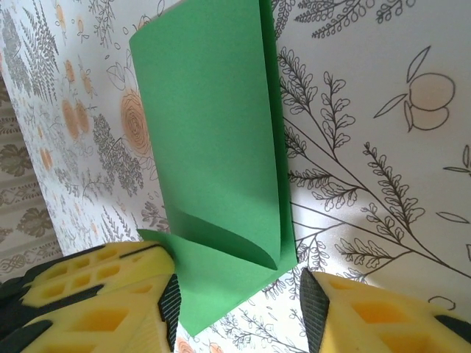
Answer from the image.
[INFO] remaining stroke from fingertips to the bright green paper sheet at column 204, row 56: 5.3 centimeters
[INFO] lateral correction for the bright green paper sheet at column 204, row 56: left
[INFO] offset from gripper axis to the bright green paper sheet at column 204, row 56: 1.4 centimeters to the left / 6.7 centimeters up
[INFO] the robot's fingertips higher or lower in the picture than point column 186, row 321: higher
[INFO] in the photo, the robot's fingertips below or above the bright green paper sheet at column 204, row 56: below
